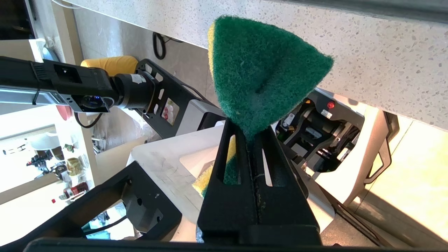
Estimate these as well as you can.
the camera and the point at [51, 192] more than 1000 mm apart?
Yes.
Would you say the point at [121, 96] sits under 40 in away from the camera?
Yes.
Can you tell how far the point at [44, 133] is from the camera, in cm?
342.2
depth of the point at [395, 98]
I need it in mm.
267
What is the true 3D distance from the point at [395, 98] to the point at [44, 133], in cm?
432.5
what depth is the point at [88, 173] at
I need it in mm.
1478
